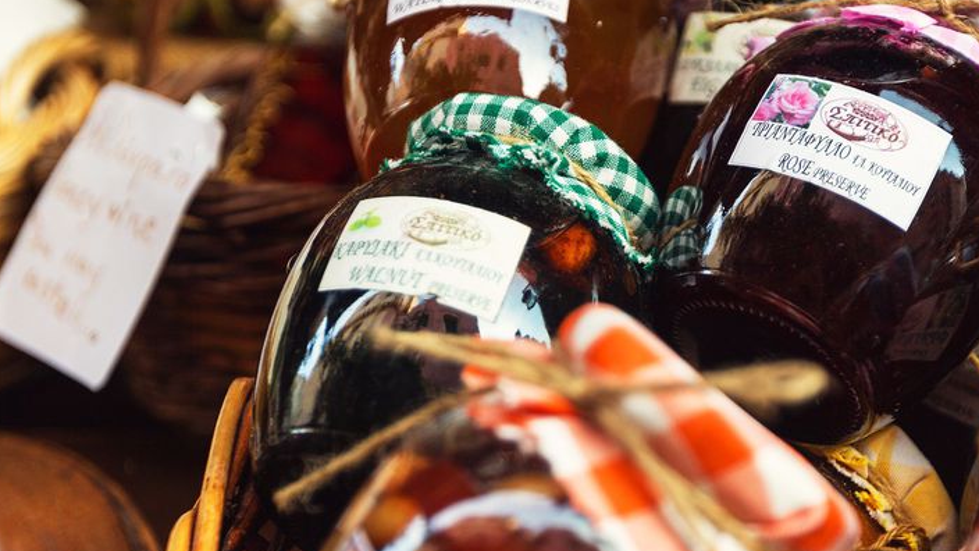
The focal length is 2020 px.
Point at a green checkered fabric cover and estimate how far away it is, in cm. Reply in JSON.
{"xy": [545, 156], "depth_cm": 44.4}
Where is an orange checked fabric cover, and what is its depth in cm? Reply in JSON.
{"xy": [691, 452], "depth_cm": 35.3}
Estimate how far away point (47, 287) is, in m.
0.620
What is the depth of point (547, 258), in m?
0.424
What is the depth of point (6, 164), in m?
0.656
